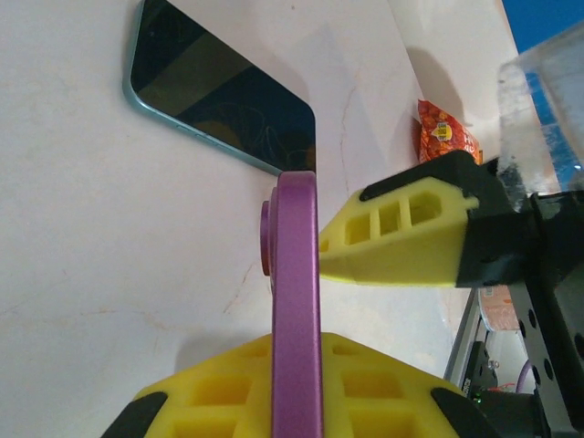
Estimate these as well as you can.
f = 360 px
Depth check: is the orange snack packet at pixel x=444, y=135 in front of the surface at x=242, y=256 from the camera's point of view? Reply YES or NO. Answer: NO
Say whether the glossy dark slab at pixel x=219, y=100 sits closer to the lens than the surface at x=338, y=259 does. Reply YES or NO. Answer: NO
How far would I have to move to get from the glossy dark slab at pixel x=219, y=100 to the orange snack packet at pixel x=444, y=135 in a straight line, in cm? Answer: 33.1 cm
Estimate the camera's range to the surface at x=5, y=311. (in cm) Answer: 12.7 cm
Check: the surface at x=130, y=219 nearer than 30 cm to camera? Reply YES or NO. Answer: YES
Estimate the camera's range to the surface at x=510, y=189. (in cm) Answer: 11.0 cm
